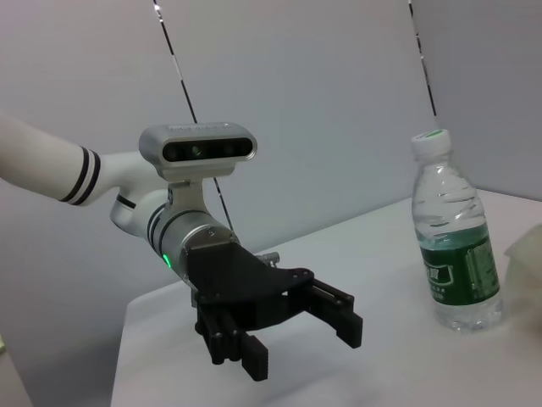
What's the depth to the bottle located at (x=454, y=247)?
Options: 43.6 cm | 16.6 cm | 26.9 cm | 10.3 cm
43.6 cm
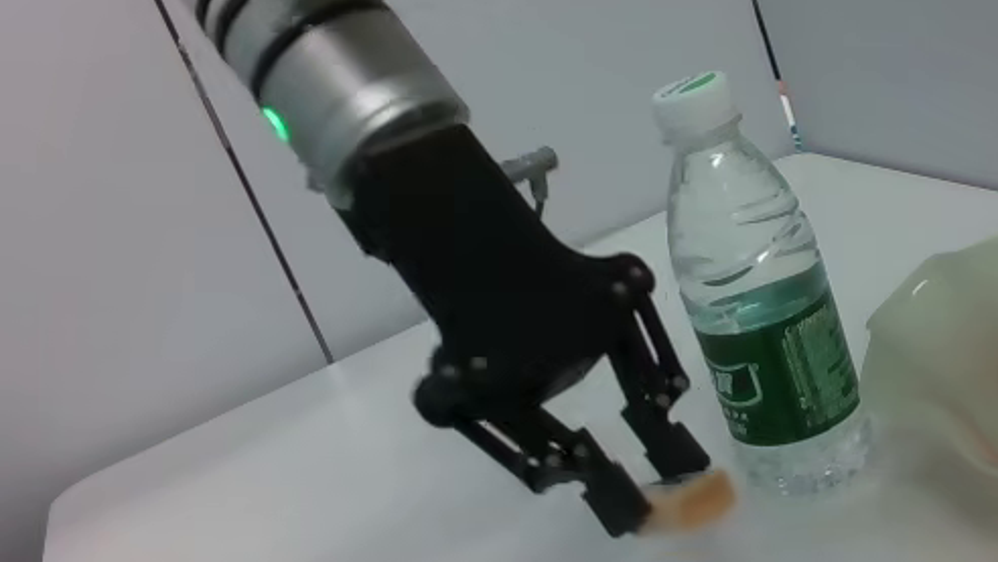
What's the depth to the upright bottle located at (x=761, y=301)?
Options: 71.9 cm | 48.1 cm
48.1 cm
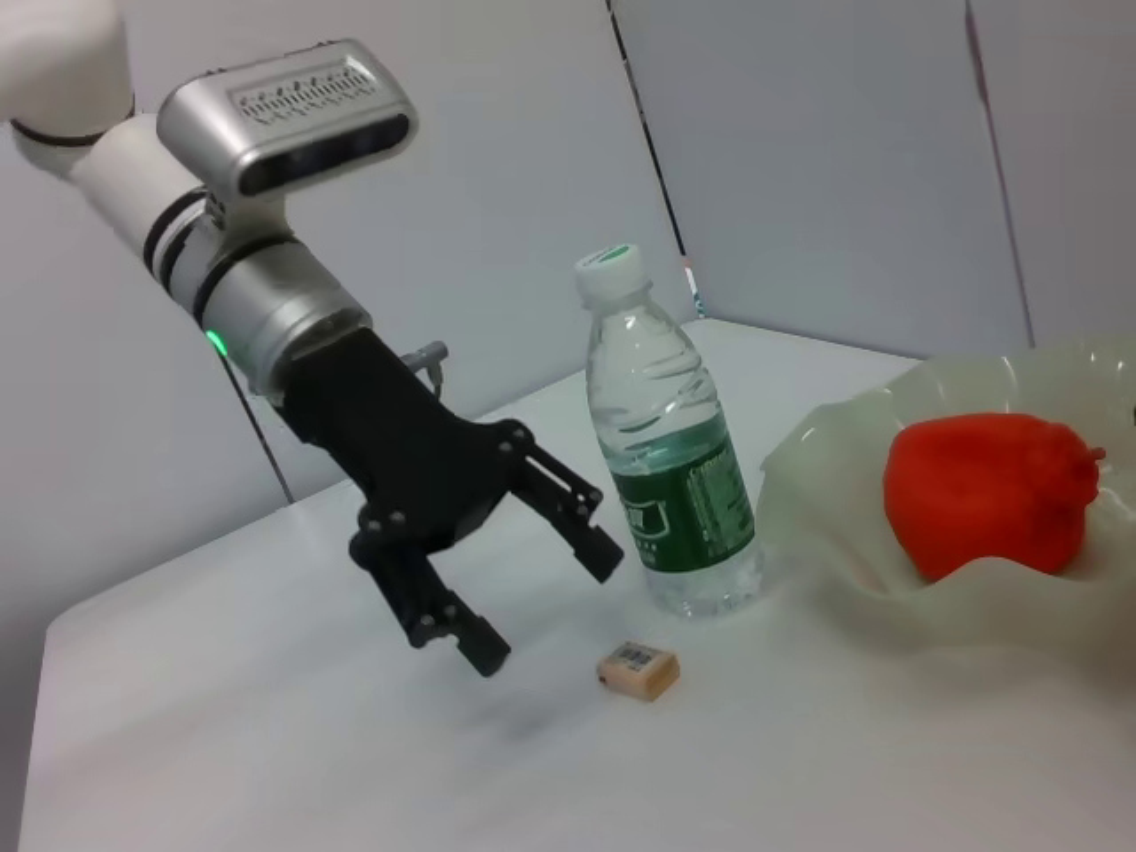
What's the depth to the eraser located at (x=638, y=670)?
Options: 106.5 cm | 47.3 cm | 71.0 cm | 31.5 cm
47.3 cm
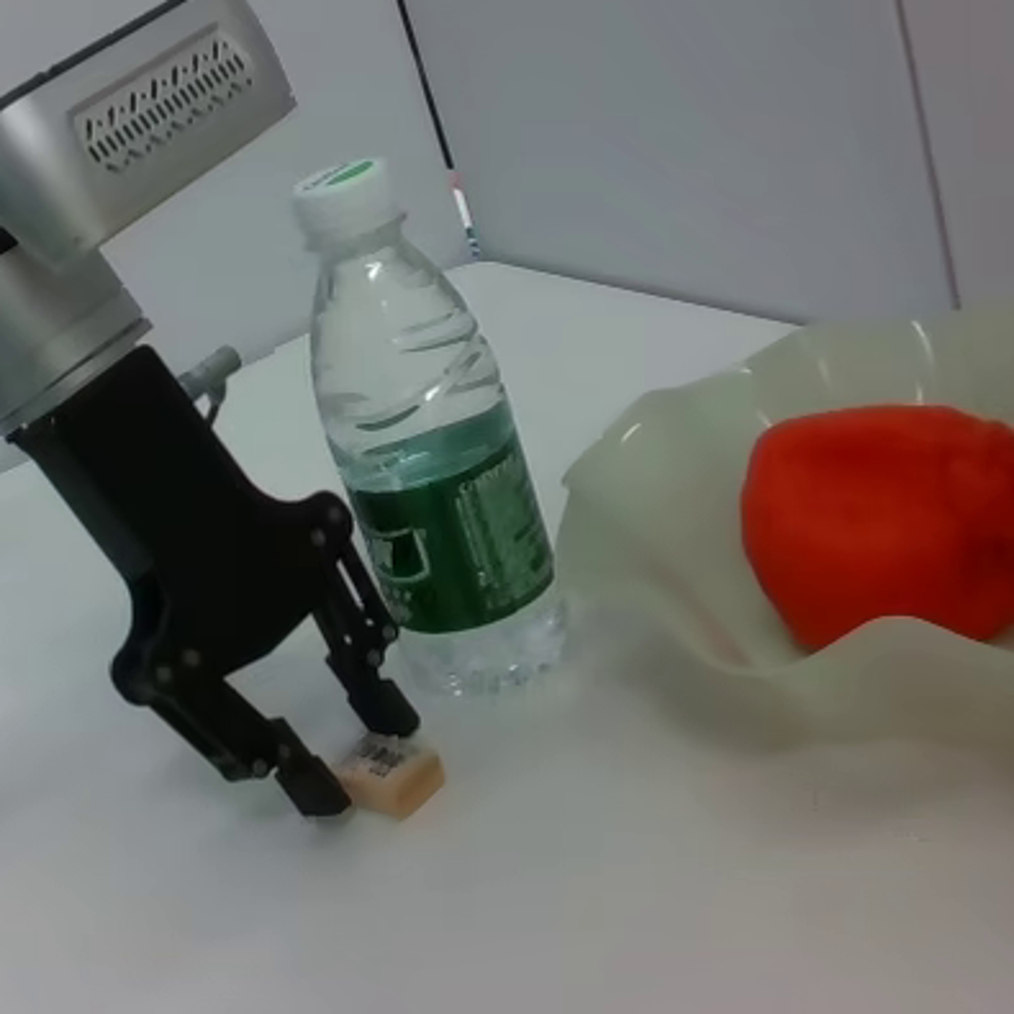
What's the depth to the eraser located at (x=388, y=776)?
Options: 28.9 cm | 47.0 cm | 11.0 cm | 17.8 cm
47.0 cm
